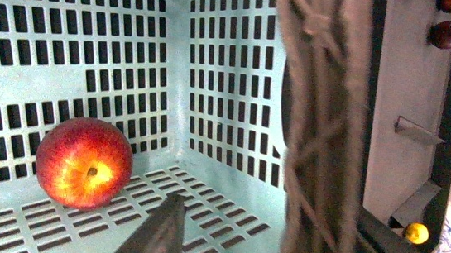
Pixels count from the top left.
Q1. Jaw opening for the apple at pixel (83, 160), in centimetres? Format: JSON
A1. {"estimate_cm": 7.8}

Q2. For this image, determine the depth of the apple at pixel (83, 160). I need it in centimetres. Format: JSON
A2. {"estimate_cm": 26.9}

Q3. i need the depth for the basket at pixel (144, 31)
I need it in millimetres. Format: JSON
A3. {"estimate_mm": 339}

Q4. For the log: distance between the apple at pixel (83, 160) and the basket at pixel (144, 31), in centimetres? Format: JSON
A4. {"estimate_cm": 14.9}

